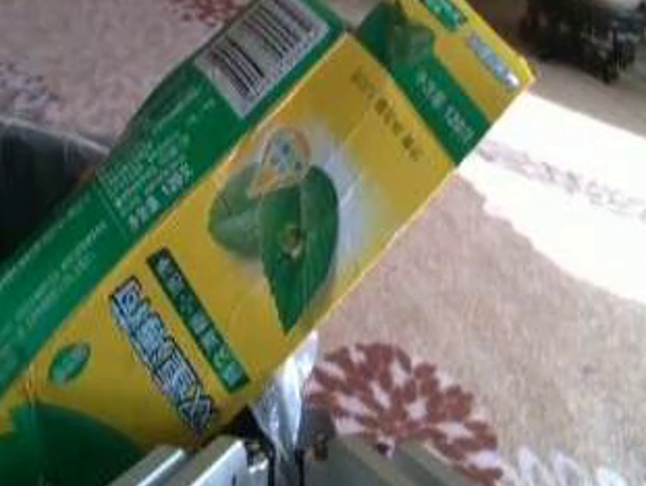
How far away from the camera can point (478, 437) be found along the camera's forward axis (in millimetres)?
749

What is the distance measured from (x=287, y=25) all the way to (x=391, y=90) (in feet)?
0.094

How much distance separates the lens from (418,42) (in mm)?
166

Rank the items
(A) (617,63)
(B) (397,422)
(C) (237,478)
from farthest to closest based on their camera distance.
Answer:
1. (A) (617,63)
2. (B) (397,422)
3. (C) (237,478)

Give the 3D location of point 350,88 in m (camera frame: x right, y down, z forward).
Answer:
(0.006, -0.028, 0.163)

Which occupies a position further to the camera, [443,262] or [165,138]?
[443,262]

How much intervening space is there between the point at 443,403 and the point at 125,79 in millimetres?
703

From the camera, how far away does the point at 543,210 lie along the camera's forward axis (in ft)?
3.780

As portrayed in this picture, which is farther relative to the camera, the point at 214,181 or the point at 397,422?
the point at 397,422

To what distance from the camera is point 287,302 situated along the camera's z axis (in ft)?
0.548

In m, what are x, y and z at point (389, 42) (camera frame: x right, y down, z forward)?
(0.016, -0.036, 0.166)

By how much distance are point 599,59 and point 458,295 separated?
101.7 centimetres

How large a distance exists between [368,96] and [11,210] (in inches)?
5.16

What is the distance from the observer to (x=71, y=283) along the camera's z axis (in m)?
0.154

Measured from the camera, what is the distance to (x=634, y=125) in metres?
1.539

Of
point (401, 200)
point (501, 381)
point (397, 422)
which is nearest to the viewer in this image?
point (401, 200)

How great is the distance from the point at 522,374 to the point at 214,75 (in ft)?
2.416

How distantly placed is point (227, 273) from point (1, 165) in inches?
4.11

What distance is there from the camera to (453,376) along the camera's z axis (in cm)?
80.5

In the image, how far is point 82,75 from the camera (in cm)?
112.5

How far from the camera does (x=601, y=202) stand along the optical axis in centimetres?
122.7

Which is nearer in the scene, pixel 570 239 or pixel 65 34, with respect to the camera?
pixel 570 239

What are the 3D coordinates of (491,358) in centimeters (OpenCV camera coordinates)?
(19.8, 10.2, 84.6)
